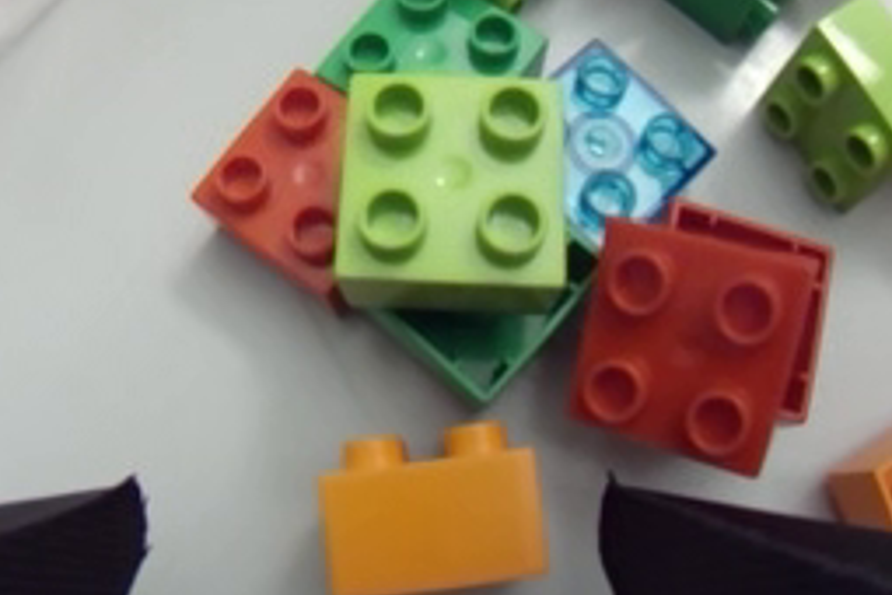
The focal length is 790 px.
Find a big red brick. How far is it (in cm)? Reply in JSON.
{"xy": [704, 330], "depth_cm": 10.4}
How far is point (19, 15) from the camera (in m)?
0.17
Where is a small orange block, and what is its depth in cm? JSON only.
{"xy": [432, 512], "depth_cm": 11.0}
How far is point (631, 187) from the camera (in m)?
0.13
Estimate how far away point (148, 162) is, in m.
0.16
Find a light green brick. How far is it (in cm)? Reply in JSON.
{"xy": [452, 183], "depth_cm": 10.8}
